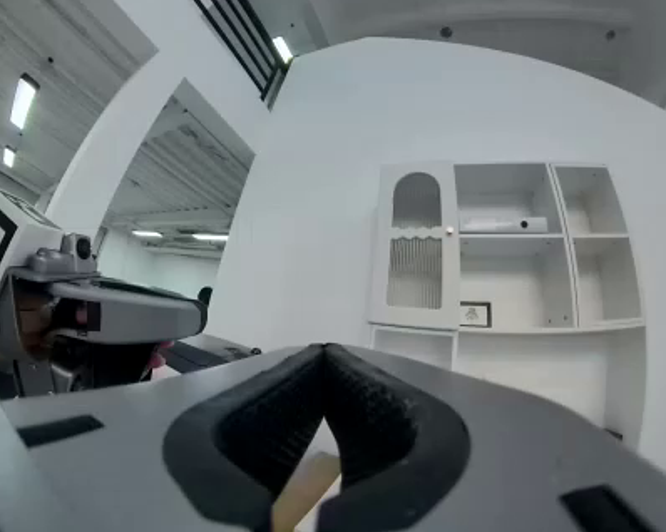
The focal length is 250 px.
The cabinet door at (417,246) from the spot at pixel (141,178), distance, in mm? 3458 mm.
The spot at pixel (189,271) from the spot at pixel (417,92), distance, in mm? 4814 mm.
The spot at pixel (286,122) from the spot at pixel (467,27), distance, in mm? 4098 mm.
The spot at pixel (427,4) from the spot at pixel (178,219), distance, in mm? 5569 mm.
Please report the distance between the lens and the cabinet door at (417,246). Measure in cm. 86.4 cm.
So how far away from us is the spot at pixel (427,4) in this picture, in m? 2.612 m.
